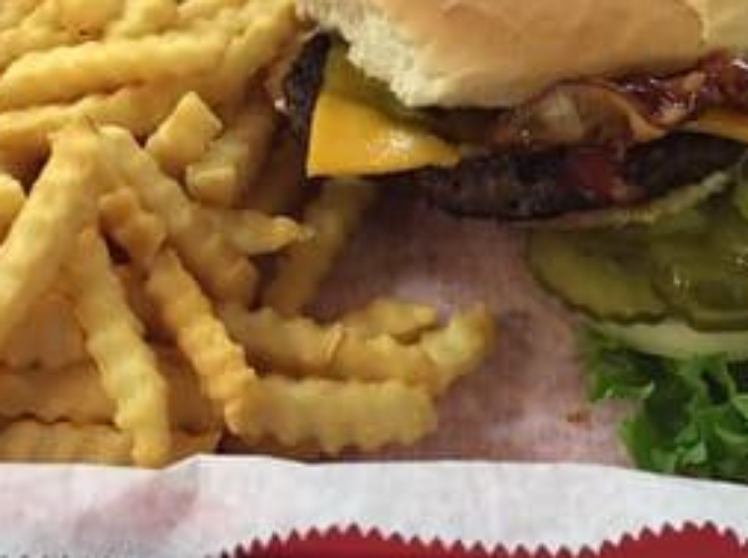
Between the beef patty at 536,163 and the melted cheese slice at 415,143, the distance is 26 mm.
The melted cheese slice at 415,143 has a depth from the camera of 468 mm.
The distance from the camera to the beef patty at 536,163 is 466 mm.
